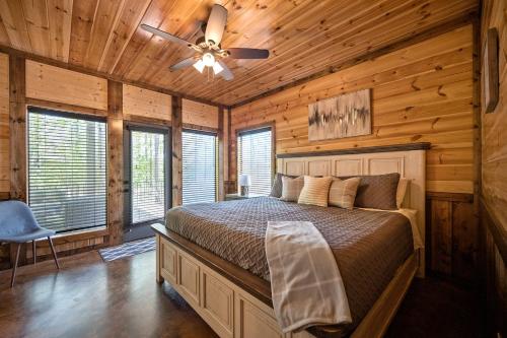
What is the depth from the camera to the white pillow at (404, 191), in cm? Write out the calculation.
Edges: (404, 177), (399, 208)
Real size parallel to the image plane ≈ 34.9 cm
Size in pixels = sqrt((404 - 399)^2 + (208 - 177)^2) = 31 px
Focal length ≈ 220 px
Distance = focal length * real size / size in pixels = 220 * 34.9 / 31 = 247.7 cm
